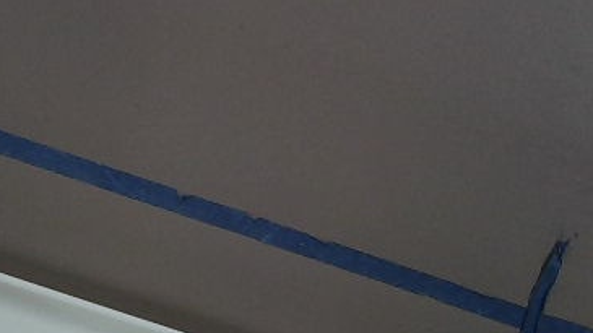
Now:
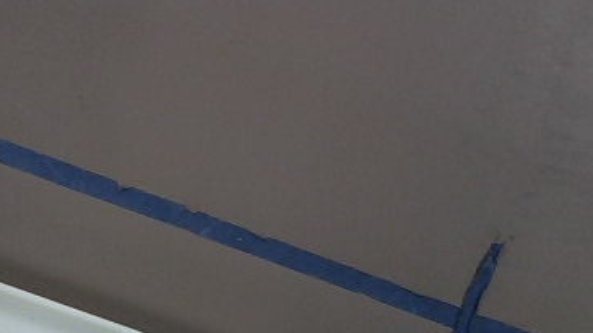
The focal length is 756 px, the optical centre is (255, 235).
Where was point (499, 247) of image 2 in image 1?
[564, 245]
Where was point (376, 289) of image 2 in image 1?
[440, 291]
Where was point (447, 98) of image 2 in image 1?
[506, 95]
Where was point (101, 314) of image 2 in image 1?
[166, 323]
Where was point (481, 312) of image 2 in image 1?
[548, 312]
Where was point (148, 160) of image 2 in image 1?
[208, 167]
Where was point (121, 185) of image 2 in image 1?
[182, 194]
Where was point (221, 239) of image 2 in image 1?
[284, 245]
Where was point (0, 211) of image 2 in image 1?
[63, 224]
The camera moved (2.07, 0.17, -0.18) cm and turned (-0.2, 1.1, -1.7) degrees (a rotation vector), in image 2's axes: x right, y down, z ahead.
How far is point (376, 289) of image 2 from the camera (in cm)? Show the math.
In image 1: (440, 291)
Lens distortion: small
With the camera's turn undone = (440, 291) rotated by (0.2, -1.1, 1.7) degrees = (423, 293)
Shift in x = 423 − 376 = 47 px
Pixels from centre = 423 − 255 = 168 px
Depth = (focal length × move right − pixels from centre × move ahead) / shift = (756 × 2.07 − 168 × (-0.18)) / 47 = (1564.92 − (-30.24)) / 47 = 1595.16 / 47 = 33.9 cm
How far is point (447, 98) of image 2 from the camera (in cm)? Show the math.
In image 1: (506, 95)
Lens distortion: small
With the camera's turn undone = (506, 95) rotated by (0.2, -1.1, 1.7) degrees = (494, 100)
Shift in x = 494 − 447 = 47 px
Pixels from centre = 494 − 255 = 239 px
Depth = (focal length × move right − pixels from centre × move ahead) / shift = (756 × 2.07 − 239 × (-0.18)) / 47 = (1564.92 − (-43.02)) / 47 = 1607.94 / 47 = 34.2 cm
